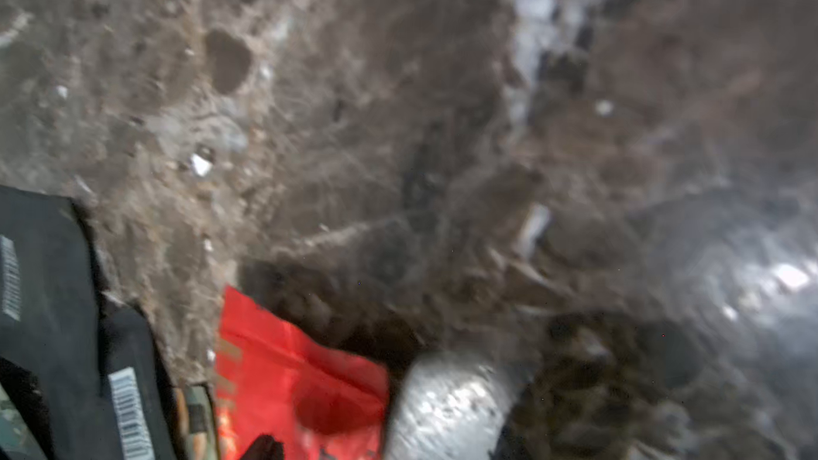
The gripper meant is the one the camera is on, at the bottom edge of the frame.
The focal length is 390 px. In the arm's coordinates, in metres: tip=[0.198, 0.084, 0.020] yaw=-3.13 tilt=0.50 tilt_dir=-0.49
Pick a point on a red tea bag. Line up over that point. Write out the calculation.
Red tea bag: pixel (304, 398)
Going straight down, the gripper lands at: (402, 414)
Gap right in the image ≈ -0.022 m
Gap up in the image ≈ 0.004 m
Image right, in the arm's axes = (cos(yaw), sin(yaw)) = (cos(-3.13), sin(-3.13)) = (-1.000, -0.012)
Image up, in the arm's axes = (-sin(yaw), cos(yaw)) = (0.012, -1.000)
Move = gap right * image right + gap up * image up = -0.022 * (-1.000, -0.012) + 0.004 * (0.012, -1.000) = (0.022, -0.004) m
New position = tip + move = (0.198, 0.084) + (0.022, -0.004) = (0.220, 0.080) m
Length of the move = sqrt(0.022^2 + (-0.004)^2) = 0.022 m
Lined up before moving (within 0.02 m)? 0.022 >= 0.02, so no
